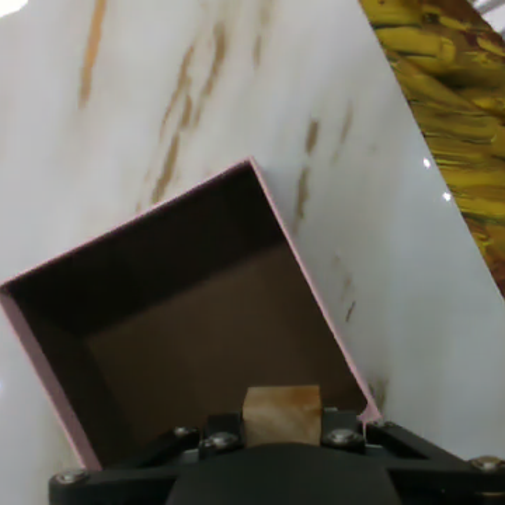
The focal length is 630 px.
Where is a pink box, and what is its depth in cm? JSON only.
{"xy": [169, 317], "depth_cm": 38.1}
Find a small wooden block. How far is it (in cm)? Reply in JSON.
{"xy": [286, 421], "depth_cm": 14.3}
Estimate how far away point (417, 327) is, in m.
0.381
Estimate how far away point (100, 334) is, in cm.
38.2
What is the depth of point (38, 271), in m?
0.331
